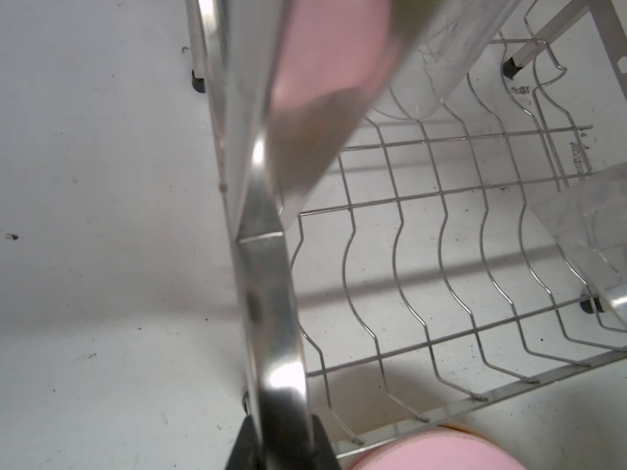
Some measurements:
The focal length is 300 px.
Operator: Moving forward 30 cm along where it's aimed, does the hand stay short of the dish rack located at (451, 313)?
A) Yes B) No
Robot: B) No
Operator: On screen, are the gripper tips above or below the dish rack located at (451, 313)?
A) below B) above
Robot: A) below
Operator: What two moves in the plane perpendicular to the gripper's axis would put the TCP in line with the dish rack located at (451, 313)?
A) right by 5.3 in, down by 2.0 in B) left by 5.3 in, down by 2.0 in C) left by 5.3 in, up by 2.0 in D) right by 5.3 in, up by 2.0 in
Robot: A) right by 5.3 in, down by 2.0 in
